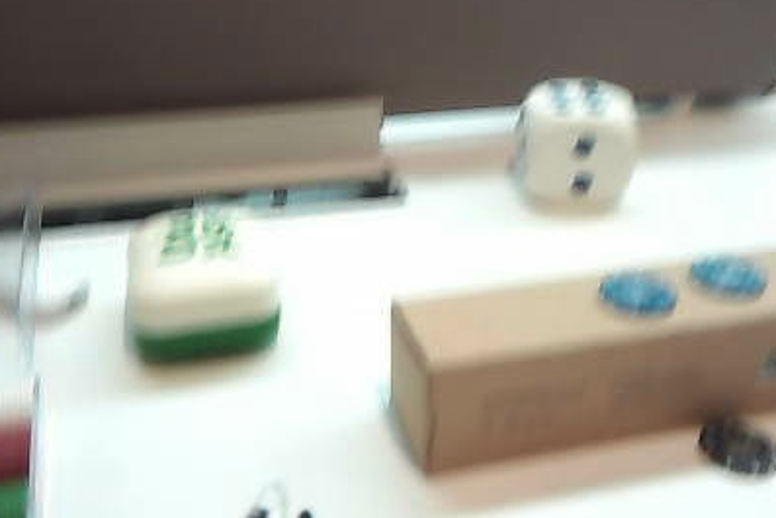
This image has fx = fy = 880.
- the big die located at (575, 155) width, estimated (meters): 0.091
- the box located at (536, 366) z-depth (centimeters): 42.3
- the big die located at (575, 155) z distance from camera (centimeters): 68.3
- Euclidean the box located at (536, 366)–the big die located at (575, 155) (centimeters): 29.4
